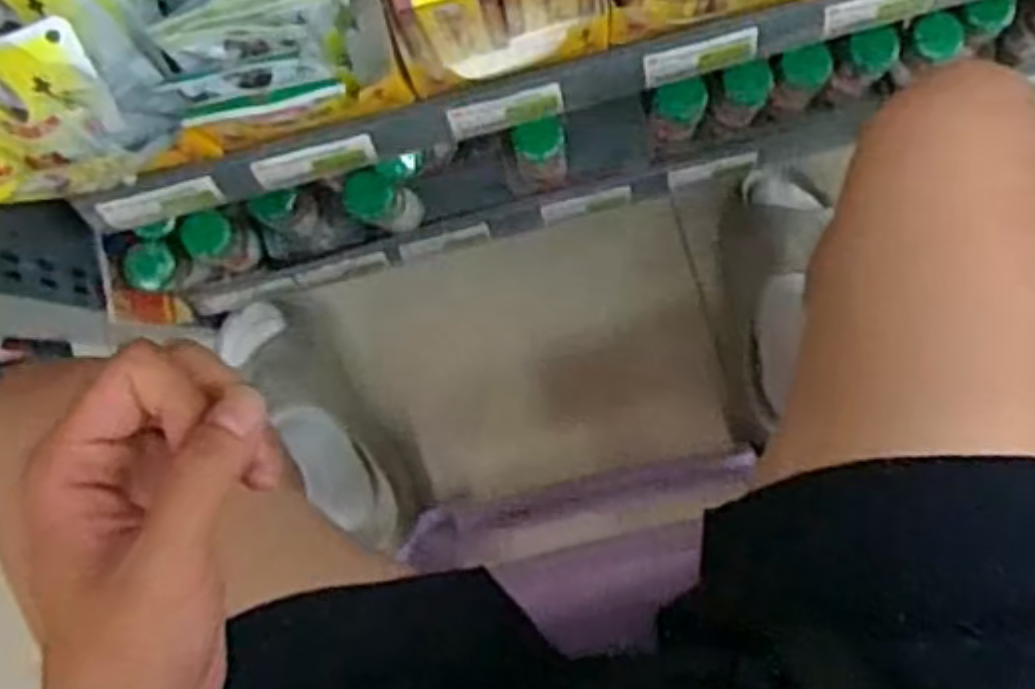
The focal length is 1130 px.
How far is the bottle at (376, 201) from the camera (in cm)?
91.6
